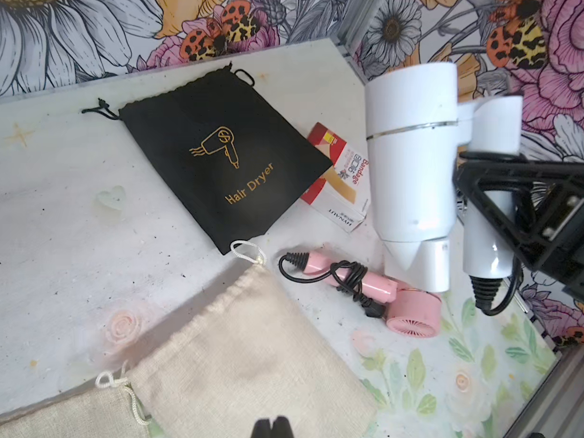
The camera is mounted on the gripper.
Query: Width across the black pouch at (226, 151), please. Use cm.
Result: 19.9 cm.
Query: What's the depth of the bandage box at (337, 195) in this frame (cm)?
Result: 47.4 cm.
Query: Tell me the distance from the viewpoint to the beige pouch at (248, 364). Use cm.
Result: 39.0 cm.
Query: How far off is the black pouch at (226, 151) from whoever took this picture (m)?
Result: 0.480 m.
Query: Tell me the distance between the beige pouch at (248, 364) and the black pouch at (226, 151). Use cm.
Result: 28.6 cm.
